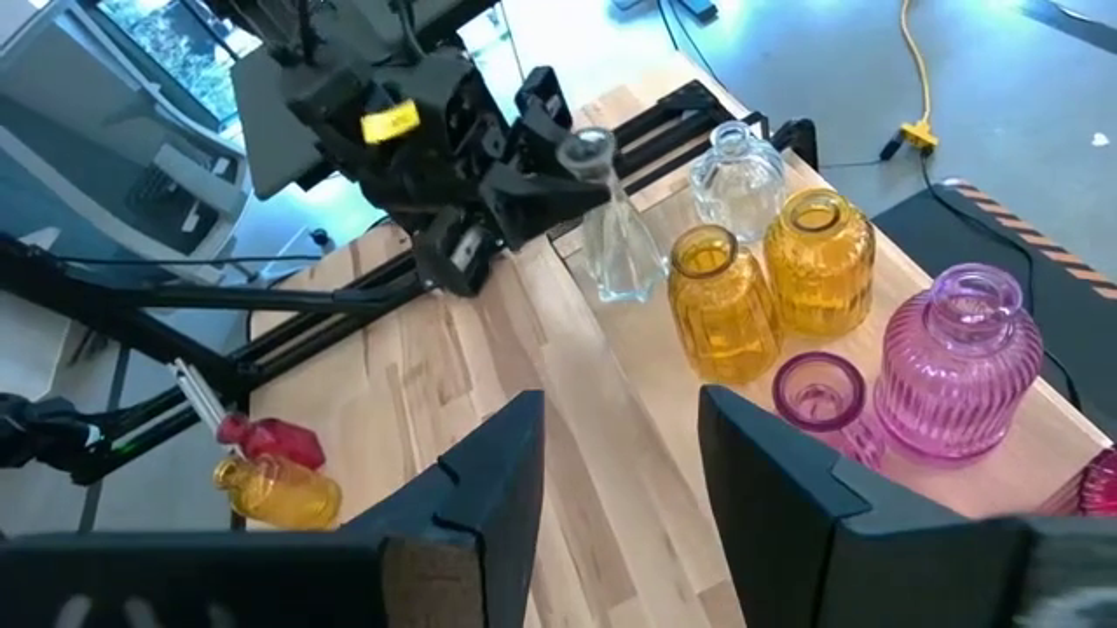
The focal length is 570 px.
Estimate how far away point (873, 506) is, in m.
0.062
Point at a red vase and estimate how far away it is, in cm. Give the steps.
Location: (269, 435)
Edges: (217, 432), (320, 447)
Span in the image = √((320 − 217)² + (447 − 432)²) = 104 px
True span ≈ 11.3 cm
Depth = focal length × true span / span in the image = 570 × 11.3 / 104 = 61.9 cm
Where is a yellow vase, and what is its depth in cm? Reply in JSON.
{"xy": [821, 241], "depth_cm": 31.1}
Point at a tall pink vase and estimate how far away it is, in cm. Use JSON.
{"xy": [964, 346], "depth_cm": 23.5}
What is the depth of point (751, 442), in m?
0.080
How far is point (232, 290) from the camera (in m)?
0.672
